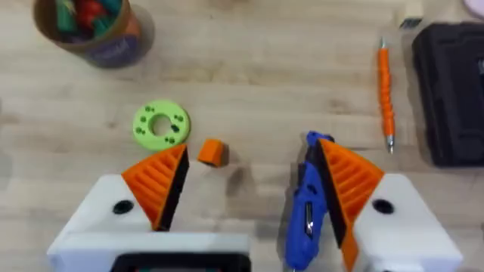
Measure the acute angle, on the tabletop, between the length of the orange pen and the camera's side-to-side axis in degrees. 87 degrees
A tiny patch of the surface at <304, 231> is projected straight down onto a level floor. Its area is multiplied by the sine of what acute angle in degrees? 85 degrees
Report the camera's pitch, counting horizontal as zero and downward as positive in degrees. 78 degrees
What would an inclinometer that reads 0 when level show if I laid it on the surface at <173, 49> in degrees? 0 degrees
